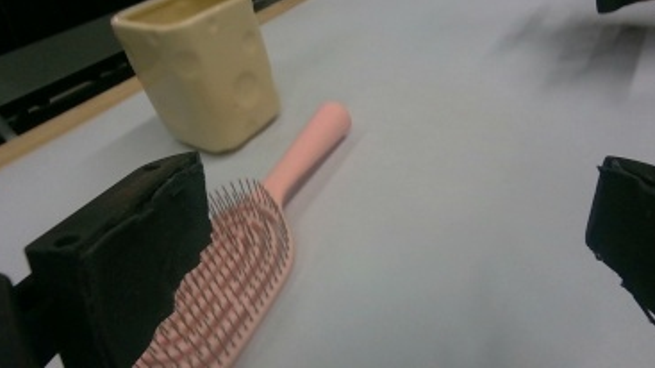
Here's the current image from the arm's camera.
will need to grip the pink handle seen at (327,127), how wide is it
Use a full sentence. Side to side, the width of the pink handle seen at (327,127) is about 2 centimeters.
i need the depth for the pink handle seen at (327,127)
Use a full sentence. The camera depth at the pink handle seen at (327,127) is 30 centimeters.
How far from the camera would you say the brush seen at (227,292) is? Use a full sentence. The brush seen at (227,292) lies at roughly 21 centimeters from the camera.
